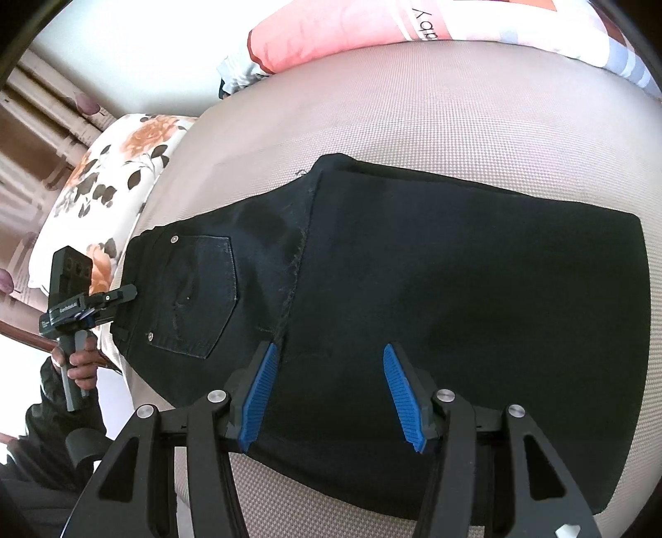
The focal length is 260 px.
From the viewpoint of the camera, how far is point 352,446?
12.6 cm

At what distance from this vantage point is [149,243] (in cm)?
25.6

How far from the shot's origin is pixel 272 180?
0.25 meters

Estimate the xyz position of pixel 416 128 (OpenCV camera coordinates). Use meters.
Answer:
(0.079, -0.139, 0.192)

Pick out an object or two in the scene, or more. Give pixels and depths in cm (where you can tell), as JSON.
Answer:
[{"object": "beige mattress", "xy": [455, 104], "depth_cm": 18.3}, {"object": "floral pillow", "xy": [104, 186]}]

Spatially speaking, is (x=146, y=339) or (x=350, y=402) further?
(x=146, y=339)

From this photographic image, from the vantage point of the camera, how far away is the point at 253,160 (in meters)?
0.28

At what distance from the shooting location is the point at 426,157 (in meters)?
0.18

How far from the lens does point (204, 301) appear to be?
8.15 inches

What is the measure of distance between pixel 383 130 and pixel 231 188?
185 millimetres

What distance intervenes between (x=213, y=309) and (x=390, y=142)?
213 millimetres

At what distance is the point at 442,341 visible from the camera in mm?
127

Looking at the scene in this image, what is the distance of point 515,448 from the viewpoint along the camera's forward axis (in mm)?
45

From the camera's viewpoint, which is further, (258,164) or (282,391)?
(258,164)

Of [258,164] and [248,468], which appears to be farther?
[258,164]

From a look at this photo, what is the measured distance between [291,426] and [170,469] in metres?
0.10

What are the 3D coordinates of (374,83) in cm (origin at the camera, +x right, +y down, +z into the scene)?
(5.6, -24.6, 24.3)

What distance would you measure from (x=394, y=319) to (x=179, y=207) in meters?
0.35
